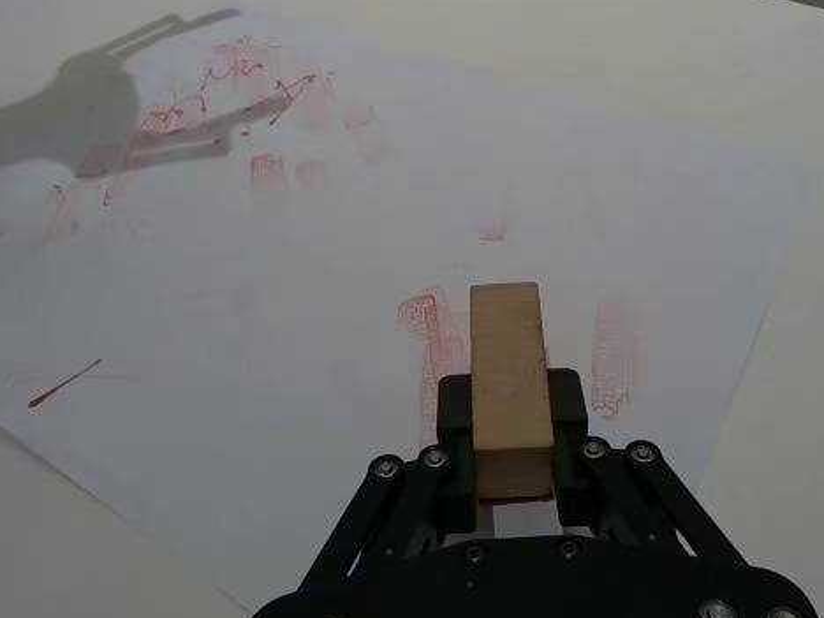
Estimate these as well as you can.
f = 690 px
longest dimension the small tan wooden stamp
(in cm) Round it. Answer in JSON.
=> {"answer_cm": 5}
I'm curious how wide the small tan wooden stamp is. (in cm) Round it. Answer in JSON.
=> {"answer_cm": 2}
